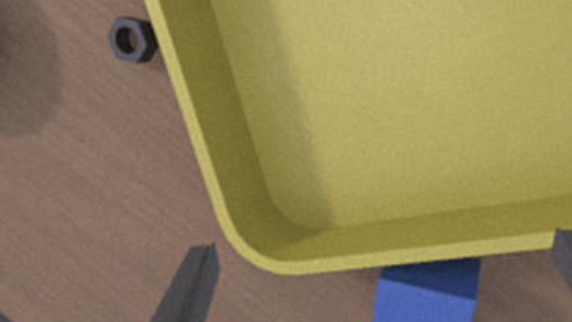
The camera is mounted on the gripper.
The camera sees pixel [422, 292] at a depth of 256 mm.
The distance from the camera to pixel [41, 251] is 441 mm.
The distance between the lens and pixel [81, 145] is 393 mm.
